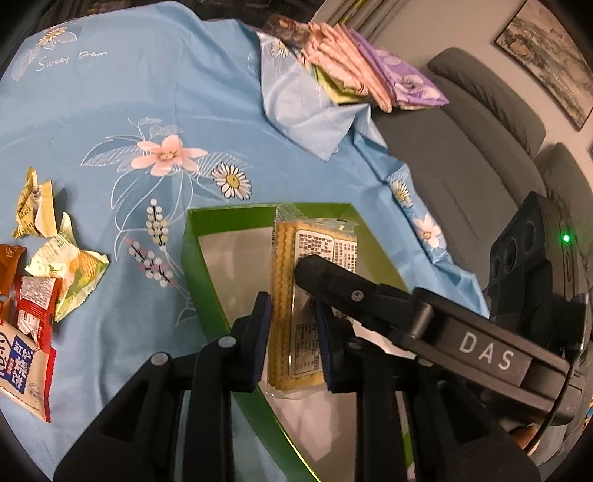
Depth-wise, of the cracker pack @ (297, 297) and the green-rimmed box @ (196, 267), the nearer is the cracker pack.
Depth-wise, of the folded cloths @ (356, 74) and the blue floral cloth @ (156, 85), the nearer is the blue floral cloth.
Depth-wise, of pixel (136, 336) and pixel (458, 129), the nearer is pixel (136, 336).
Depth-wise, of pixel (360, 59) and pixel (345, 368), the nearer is pixel (345, 368).
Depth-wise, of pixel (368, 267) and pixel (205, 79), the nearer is pixel (368, 267).
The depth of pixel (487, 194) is forty-seven centimetres.
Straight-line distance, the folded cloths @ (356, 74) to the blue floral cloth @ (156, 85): forty-seven centimetres.
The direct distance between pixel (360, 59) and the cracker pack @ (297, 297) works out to sixty-eight centimetres.
